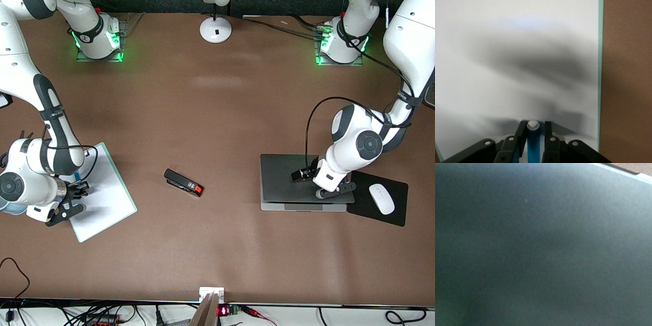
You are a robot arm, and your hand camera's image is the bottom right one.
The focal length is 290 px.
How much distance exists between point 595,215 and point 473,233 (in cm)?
5.4

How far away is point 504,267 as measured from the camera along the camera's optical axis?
0.132 m

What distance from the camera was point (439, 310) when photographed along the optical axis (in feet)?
0.456

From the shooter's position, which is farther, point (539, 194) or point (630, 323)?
point (630, 323)

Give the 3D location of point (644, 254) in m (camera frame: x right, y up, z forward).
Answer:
(0.048, -0.005, 0.130)

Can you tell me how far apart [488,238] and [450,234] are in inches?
0.63

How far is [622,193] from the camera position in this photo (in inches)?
4.78

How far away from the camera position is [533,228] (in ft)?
0.413

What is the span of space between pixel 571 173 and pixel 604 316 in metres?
0.072

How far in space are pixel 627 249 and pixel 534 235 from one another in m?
0.043

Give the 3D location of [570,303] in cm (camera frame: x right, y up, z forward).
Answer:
(1.3, -2.9, 13.8)

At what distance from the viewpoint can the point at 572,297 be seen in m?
0.137

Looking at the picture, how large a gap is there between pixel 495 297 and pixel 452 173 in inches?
2.30

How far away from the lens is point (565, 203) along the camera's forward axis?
0.122 meters

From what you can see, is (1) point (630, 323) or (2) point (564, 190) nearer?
(2) point (564, 190)

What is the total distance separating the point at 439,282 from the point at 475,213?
37mm

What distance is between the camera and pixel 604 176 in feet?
0.391

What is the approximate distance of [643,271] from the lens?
0.437 ft

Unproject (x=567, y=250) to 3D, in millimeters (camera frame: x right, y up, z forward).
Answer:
(11, -3, 129)

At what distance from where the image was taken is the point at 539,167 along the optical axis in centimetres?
11.8
